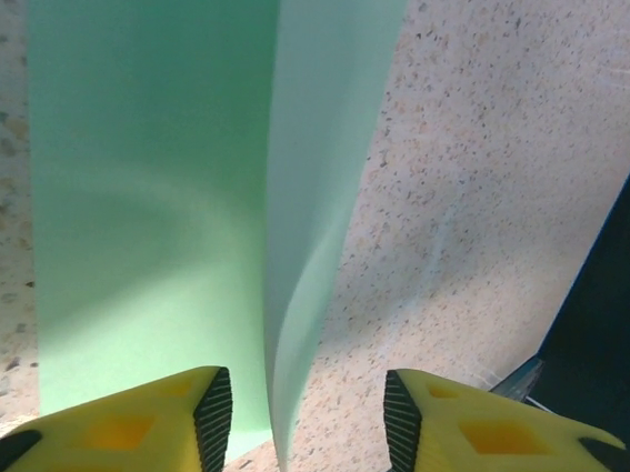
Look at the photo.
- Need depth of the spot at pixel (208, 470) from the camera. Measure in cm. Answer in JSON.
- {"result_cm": 7.6}
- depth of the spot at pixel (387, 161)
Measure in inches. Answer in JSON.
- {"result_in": 6.1}
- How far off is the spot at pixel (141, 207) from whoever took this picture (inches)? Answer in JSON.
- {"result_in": 3.8}
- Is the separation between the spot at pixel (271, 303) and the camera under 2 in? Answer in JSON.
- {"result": false}
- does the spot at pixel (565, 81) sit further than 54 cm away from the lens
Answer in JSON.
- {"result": false}
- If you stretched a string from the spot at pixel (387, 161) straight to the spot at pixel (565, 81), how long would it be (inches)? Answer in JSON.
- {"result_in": 5.9}
